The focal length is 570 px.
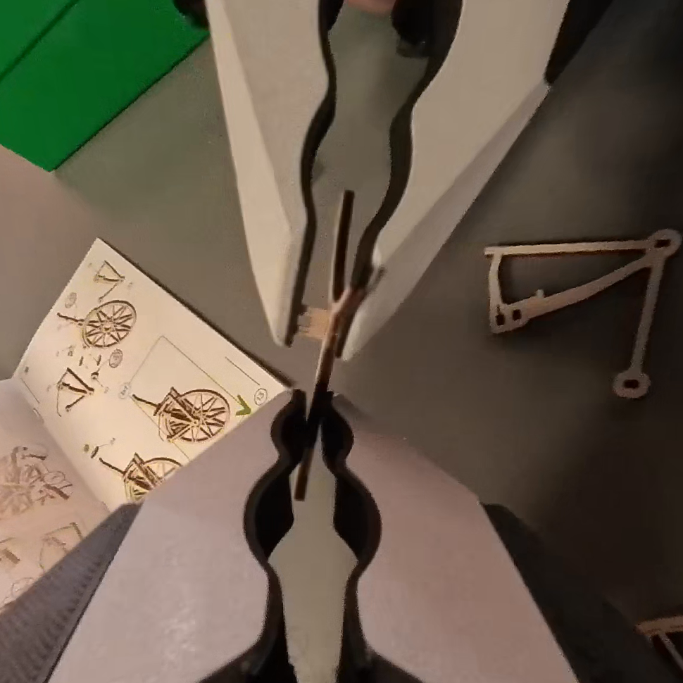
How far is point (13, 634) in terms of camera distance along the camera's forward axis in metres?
0.065

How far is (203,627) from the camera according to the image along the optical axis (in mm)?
67

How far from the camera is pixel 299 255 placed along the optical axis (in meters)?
0.121

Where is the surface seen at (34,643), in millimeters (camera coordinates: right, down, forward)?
(-39, 38, 64)

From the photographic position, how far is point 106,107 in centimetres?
32.9

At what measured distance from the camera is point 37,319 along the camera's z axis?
305 millimetres

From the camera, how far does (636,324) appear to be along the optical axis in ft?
0.504

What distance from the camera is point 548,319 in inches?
6.51

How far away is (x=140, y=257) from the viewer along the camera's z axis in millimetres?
278

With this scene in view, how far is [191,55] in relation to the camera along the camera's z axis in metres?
0.319
